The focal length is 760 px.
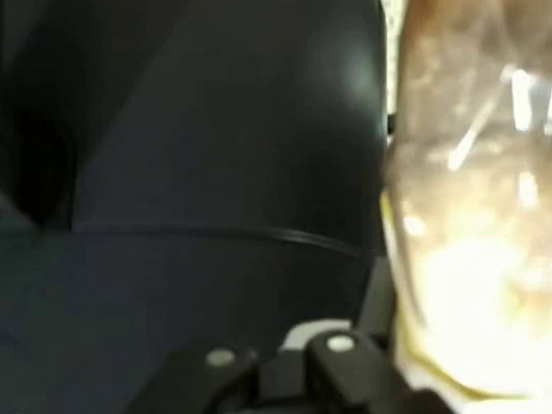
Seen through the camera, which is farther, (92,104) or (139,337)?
(92,104)

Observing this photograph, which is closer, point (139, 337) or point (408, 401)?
point (408, 401)

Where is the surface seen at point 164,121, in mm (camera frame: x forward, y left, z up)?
(263, 37, 28)

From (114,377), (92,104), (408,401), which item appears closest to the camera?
(408,401)

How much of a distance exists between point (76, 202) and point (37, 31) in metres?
0.067

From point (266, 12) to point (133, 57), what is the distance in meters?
0.052

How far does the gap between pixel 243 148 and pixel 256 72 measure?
32mm

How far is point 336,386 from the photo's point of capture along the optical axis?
108mm

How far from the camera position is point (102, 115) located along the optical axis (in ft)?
0.864

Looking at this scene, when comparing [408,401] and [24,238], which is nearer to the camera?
[408,401]

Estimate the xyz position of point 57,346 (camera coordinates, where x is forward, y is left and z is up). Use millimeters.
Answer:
(240, 66, -43)

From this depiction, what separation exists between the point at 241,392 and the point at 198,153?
15.4 centimetres

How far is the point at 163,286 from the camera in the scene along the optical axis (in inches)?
9.68

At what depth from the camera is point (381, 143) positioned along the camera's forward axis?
0.328 m

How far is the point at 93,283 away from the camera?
0.245 m

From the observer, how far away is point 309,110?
11.32 inches

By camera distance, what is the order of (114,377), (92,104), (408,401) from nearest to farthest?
1. (408,401)
2. (114,377)
3. (92,104)

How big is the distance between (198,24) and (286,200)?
71mm

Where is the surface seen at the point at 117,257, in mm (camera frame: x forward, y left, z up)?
(247, 49, -16)

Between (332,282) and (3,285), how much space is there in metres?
0.106

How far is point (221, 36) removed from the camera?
27.8 cm

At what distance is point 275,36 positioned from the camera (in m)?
0.287

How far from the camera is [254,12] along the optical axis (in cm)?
28.6
